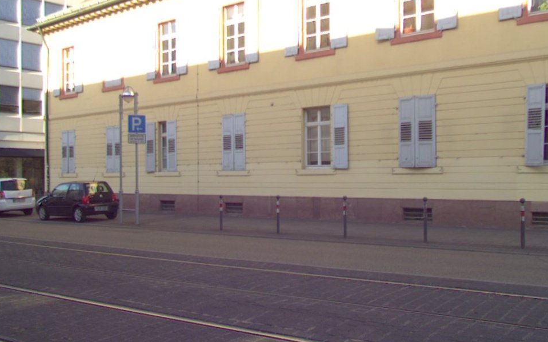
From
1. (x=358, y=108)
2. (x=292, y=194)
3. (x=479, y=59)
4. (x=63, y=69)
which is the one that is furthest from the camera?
(x=63, y=69)

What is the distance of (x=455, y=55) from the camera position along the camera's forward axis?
1617 centimetres

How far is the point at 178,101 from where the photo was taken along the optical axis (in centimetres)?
2256

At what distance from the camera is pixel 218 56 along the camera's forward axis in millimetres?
21375

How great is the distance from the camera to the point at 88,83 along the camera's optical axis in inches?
1032

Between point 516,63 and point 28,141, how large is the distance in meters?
35.0

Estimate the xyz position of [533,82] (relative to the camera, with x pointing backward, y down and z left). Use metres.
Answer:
(-15.07, -2.21, -6.63)

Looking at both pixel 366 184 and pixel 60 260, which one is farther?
pixel 366 184

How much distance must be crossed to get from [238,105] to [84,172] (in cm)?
969

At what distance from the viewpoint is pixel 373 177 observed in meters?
17.7

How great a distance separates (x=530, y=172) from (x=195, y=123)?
39.5 feet

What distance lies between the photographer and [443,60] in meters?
16.4

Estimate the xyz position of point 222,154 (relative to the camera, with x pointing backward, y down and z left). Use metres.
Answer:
(-21.24, -0.60, 1.96)

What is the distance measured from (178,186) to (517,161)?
12539mm

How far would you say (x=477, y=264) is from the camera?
9.83 m

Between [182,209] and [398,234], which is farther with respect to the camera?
[182,209]

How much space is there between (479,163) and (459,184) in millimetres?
772

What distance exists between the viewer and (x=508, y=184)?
15387 millimetres

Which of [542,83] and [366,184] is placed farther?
[366,184]

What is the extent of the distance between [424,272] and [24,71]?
38.5 m

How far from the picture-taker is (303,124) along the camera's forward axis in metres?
19.3

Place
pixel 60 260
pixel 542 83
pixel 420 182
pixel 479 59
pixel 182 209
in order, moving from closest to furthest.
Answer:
1. pixel 60 260
2. pixel 542 83
3. pixel 479 59
4. pixel 420 182
5. pixel 182 209

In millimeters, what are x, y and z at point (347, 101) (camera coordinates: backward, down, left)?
(-18143, -2110, -2302)
